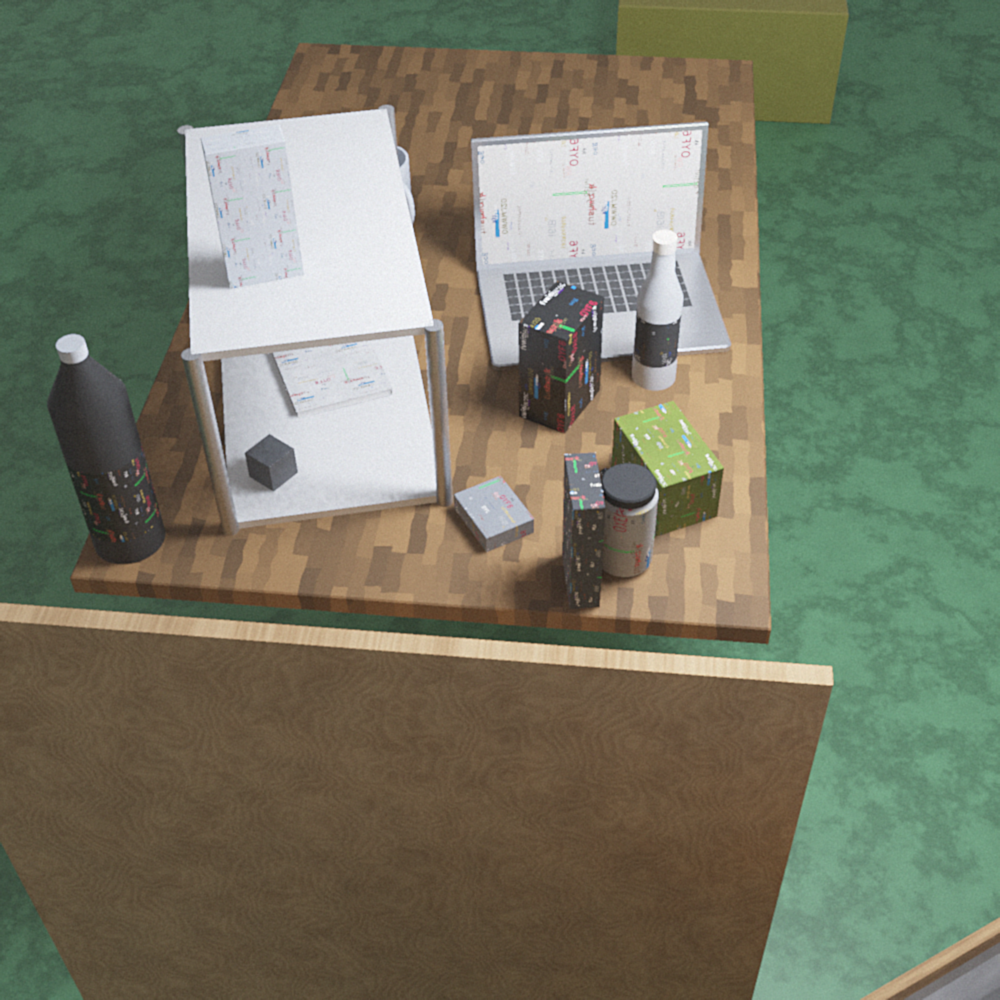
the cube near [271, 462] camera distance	174cm
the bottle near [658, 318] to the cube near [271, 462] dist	53cm
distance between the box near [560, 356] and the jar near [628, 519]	27cm
